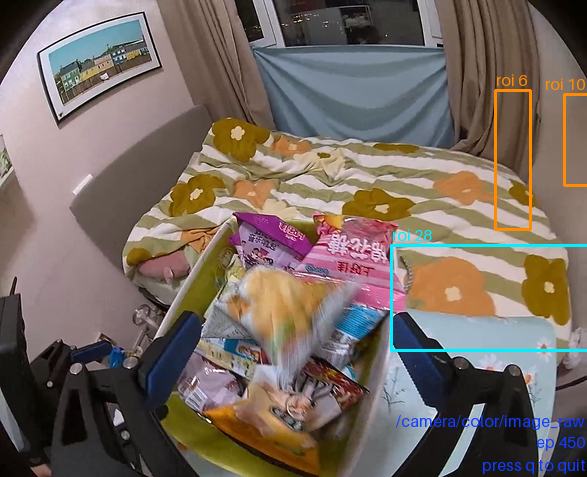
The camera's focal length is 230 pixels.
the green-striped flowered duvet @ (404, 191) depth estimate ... 76 centimetres
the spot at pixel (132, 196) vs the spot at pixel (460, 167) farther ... the spot at pixel (132, 196)
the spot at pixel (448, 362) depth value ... 6 centimetres
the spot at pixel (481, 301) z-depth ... 43 centimetres
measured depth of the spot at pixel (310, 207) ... 80 centimetres
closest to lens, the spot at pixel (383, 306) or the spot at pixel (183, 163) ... the spot at pixel (383, 306)
